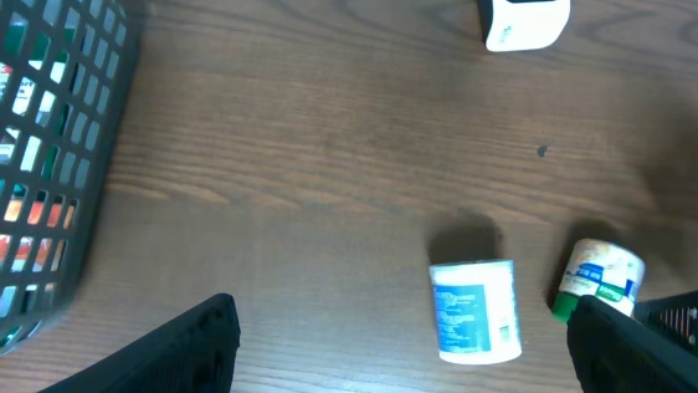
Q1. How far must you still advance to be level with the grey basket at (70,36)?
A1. Approx. 28.6 cm.

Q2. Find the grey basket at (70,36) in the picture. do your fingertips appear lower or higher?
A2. The fingertips are lower in the picture.

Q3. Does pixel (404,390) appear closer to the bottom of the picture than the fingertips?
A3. Yes.

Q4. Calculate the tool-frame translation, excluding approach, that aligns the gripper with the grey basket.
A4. 28.2 cm left and 2.8 cm up, then it's aligned.

